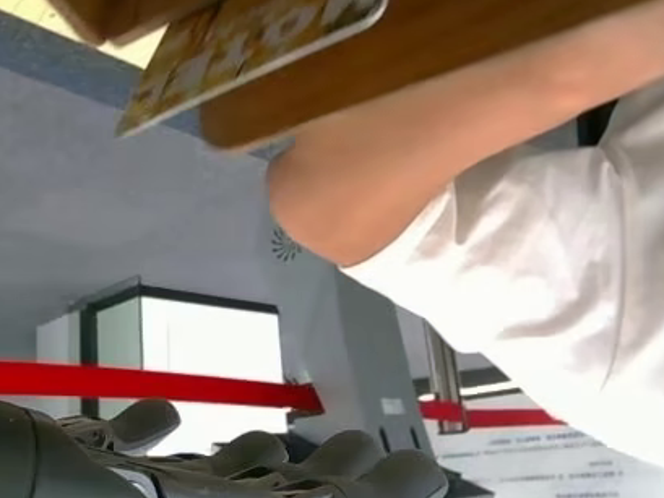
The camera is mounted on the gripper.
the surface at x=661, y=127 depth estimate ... 58.6 cm
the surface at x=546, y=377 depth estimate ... 59.0 cm
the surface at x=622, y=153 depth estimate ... 59.2 cm
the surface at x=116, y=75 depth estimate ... 170.6 cm
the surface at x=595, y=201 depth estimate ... 57.1 cm
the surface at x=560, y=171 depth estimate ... 56.5 cm
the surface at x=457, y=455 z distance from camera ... 860.3 cm
